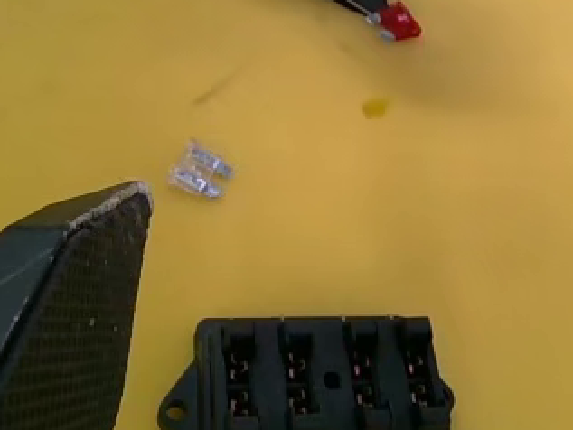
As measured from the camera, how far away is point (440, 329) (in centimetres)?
22.3

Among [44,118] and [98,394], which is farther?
[44,118]

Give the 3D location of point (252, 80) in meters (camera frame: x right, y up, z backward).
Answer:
(-0.012, 0.051, -0.263)

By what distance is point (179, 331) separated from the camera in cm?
20.8

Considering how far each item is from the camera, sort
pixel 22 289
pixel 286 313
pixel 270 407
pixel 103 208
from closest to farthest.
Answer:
pixel 22 289 < pixel 103 208 < pixel 270 407 < pixel 286 313

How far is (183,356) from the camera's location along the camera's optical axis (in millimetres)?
204

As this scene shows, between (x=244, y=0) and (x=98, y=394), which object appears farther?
(x=244, y=0)

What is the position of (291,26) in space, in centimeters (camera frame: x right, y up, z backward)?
(0.2, 7.7, -28.2)

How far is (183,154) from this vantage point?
23.9 cm

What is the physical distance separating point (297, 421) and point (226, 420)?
0.017 meters

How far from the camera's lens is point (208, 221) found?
22.8 centimetres

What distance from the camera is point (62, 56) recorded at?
253 millimetres

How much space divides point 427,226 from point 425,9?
11.3 cm

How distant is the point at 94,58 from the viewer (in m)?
0.255

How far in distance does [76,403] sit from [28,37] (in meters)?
0.209

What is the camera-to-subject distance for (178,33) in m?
0.268

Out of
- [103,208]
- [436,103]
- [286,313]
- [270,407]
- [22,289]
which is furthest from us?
[436,103]

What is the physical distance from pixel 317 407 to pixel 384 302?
0.178 ft

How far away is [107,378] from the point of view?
88mm

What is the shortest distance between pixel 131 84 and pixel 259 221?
2.75 inches

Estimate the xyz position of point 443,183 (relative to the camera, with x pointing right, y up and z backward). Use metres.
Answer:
(0.057, 0.012, -0.254)

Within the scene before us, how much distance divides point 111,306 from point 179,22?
7.92 inches

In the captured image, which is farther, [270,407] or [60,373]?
[270,407]
